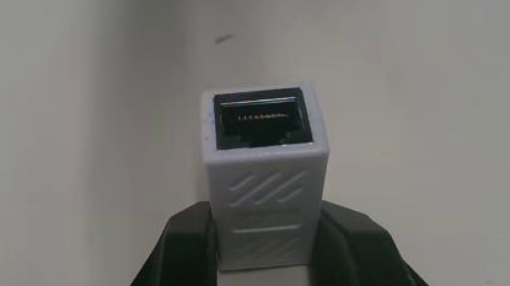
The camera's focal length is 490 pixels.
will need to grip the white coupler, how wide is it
About 19 millimeters, judging by the image.
